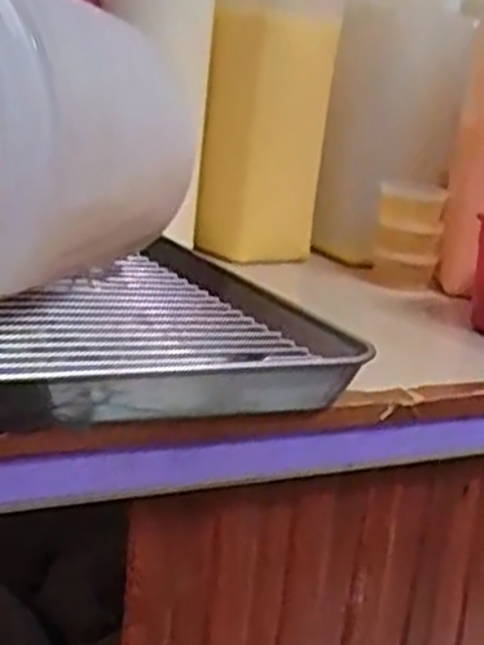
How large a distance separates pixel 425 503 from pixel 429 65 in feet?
1.22

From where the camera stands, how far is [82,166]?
356 millimetres

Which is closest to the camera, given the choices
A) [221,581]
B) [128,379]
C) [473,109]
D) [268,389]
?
[128,379]

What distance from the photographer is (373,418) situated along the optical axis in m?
0.42

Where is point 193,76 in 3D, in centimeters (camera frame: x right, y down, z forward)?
(-3.2, -16.5, 65.9)

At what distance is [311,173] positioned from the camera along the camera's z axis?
27.93 inches

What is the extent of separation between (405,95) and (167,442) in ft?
1.42

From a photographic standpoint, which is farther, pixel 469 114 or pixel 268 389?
pixel 469 114

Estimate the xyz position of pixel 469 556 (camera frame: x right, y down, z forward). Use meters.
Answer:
(0.127, 0.131, 0.504)

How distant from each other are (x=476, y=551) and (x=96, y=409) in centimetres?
26.3

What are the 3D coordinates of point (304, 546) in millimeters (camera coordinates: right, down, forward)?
(30, 108, 443)

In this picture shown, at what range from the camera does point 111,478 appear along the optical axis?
0.37 meters

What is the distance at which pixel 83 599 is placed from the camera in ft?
2.46

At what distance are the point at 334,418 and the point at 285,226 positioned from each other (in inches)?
13.07

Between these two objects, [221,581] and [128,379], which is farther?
[221,581]

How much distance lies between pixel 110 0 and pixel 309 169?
0.18 m

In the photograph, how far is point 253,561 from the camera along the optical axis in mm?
431

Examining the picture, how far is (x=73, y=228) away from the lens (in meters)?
0.39

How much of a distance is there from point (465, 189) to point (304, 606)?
1.128ft

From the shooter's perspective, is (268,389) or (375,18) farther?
(375,18)

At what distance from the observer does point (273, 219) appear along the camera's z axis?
716 mm

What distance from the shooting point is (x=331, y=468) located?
0.43 metres

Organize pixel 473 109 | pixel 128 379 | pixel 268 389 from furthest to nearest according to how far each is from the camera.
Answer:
pixel 473 109
pixel 268 389
pixel 128 379
